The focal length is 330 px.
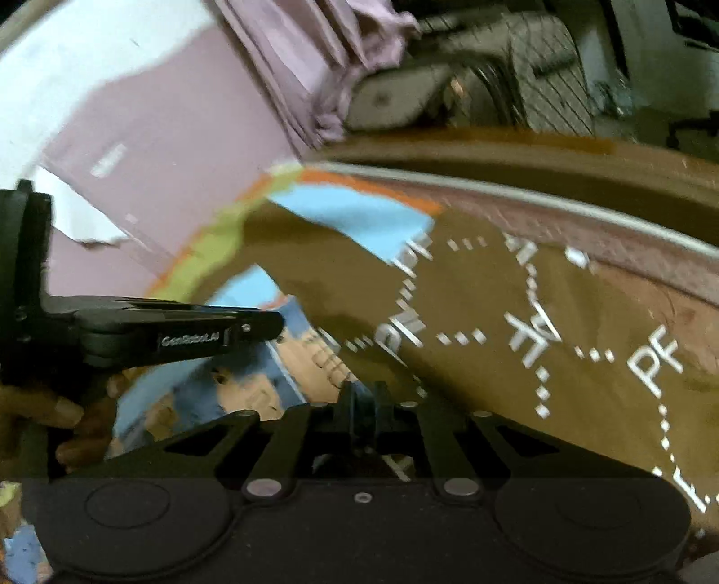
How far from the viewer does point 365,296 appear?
23.3 centimetres

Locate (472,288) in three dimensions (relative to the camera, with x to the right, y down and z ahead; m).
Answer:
(0.063, -0.013, 0.190)

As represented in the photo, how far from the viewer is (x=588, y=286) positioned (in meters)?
0.16

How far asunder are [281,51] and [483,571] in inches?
22.56

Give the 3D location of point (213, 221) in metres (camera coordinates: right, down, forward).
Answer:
(-0.201, -0.118, 0.410)

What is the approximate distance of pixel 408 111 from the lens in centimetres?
35.7

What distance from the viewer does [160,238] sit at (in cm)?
45.4

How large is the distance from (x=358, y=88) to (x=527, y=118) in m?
0.29

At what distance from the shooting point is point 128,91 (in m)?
0.33

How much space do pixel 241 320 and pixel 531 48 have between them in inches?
16.88

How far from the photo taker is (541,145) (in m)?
0.25

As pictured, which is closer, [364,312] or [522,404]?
[522,404]

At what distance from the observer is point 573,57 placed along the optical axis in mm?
308

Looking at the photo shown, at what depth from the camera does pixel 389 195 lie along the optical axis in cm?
27.0

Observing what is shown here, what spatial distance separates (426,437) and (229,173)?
0.54 metres

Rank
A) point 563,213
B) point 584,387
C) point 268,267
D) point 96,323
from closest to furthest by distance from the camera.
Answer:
point 96,323 < point 584,387 < point 563,213 < point 268,267

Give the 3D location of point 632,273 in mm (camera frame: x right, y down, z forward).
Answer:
(194, -26, 187)

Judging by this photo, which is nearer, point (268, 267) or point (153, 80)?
point (268, 267)

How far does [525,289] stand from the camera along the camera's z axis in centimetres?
17.3

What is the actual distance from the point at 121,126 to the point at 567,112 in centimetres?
63.8

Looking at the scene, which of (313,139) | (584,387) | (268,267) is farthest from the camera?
(313,139)

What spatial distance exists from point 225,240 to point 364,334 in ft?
0.85

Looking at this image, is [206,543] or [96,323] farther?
[96,323]
